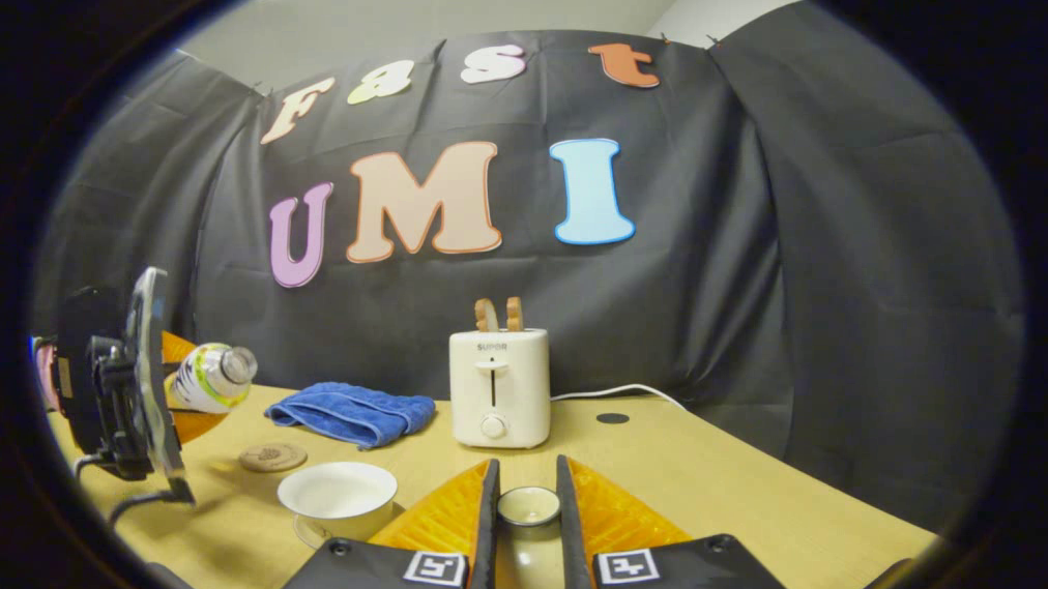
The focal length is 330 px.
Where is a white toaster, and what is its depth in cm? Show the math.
Pixel: (495, 358)
Edges: (450, 388), (549, 388)
Apparent size = 549 − 450 = 99 px
Actual size ≈ 13.5 cm
Distance = focal length × actual size ÷ apparent size = 330 × 13.5 ÷ 99 = 45.0 cm
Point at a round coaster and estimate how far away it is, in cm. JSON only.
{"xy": [274, 457], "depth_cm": 31.0}
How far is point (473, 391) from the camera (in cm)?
43.3
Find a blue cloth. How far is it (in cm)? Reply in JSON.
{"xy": [348, 412], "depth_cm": 45.4}
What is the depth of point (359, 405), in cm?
49.6
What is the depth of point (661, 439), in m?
0.436
